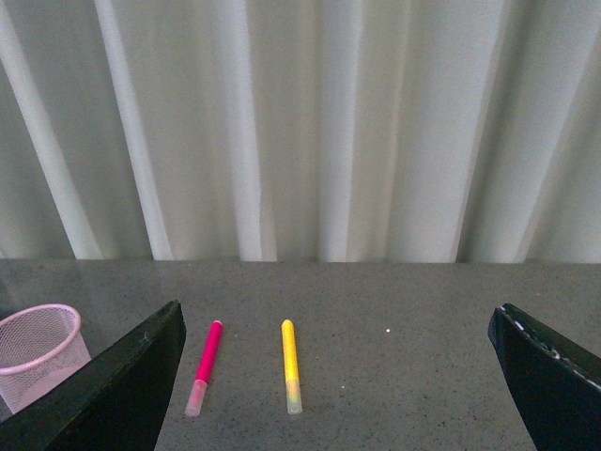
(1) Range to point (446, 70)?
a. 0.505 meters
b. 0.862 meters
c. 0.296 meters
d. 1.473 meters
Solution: a
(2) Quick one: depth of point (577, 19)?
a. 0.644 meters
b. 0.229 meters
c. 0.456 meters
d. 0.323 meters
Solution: c
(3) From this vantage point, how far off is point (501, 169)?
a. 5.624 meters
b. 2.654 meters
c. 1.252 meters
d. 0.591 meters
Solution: d
